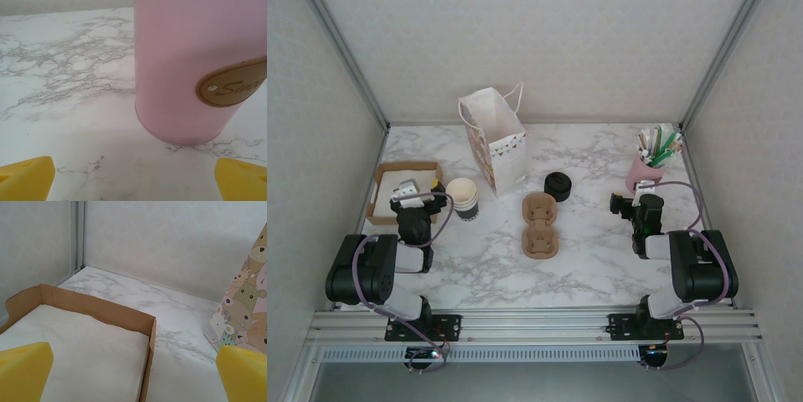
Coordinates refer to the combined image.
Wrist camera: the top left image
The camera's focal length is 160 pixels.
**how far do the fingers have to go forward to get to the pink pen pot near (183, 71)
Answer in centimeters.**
That'd be 2.6 cm.

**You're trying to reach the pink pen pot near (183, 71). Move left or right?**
Right!

